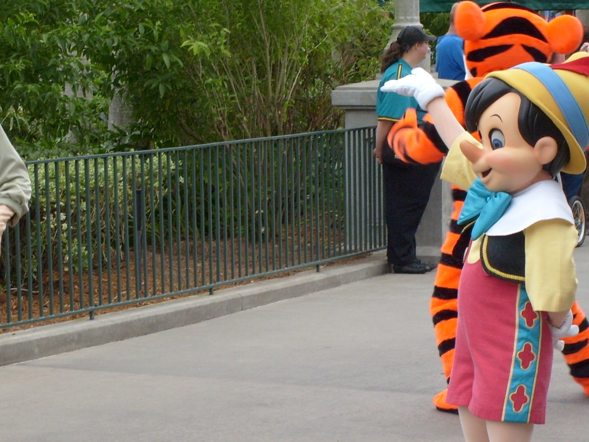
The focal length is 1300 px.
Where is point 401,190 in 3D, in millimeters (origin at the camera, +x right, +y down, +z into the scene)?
(861, -247, 10571)

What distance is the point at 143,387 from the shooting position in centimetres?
708

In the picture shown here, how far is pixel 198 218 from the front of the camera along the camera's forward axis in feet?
30.9

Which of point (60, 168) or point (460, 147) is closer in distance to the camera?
point (460, 147)

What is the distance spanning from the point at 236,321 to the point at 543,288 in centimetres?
546

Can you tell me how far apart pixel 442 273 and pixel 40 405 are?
2.21 m

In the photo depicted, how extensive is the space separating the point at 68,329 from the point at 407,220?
3.50m

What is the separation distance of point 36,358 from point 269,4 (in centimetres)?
458

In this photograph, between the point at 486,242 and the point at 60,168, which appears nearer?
the point at 486,242

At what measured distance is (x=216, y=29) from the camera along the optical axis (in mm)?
11174

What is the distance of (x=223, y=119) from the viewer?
1161cm

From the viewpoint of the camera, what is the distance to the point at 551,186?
387 cm

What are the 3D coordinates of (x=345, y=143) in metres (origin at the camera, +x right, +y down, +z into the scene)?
(0.42, -0.64, 10.84)

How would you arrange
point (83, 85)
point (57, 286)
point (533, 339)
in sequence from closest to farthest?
point (533, 339), point (57, 286), point (83, 85)

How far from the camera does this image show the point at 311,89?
1255cm

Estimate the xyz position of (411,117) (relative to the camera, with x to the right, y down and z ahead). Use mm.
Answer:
(457, -405, 5138)

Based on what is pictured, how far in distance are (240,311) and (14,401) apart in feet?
9.20

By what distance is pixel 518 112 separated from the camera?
3859 millimetres

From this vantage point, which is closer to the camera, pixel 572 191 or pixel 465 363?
pixel 465 363

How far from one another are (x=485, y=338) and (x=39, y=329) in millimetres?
4885

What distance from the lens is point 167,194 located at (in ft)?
29.9

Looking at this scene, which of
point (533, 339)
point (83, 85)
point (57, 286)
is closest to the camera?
point (533, 339)

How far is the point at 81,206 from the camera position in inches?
337
